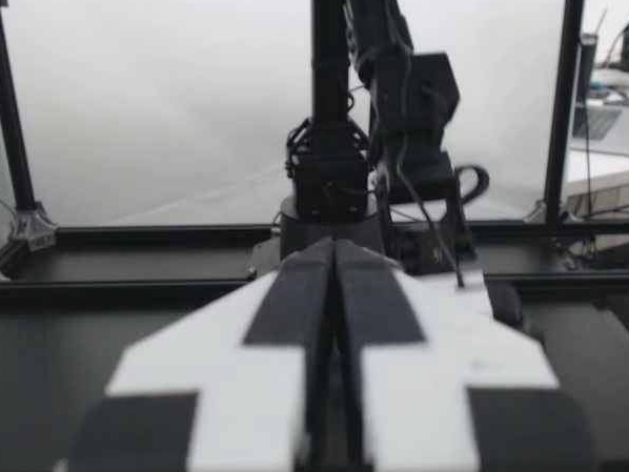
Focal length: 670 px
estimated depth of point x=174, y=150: 97.2 cm
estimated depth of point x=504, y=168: 94.2 cm
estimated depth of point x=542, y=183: 93.7 cm
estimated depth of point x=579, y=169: 106.4 cm
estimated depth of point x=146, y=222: 101.4 cm
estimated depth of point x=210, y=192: 100.8 cm
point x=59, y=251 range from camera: 91.2 cm
